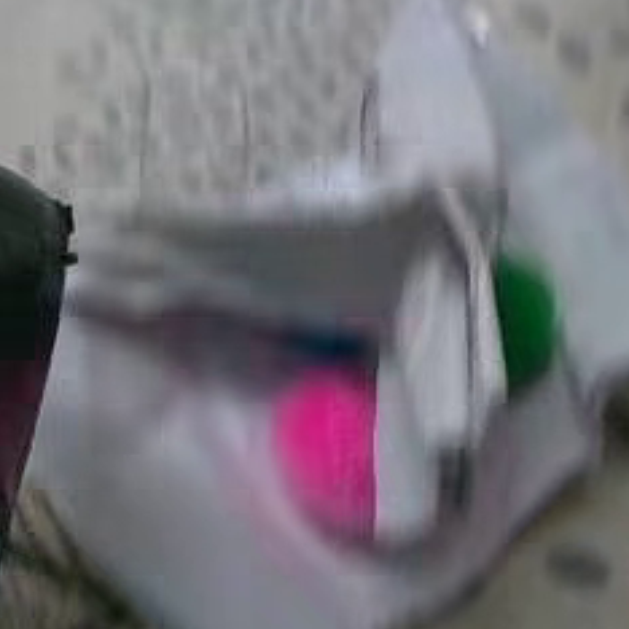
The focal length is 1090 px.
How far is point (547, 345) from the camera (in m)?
0.15
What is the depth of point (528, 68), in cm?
19.0
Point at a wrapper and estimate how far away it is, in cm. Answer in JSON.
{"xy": [364, 415], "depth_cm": 13.4}
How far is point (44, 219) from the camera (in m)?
0.10
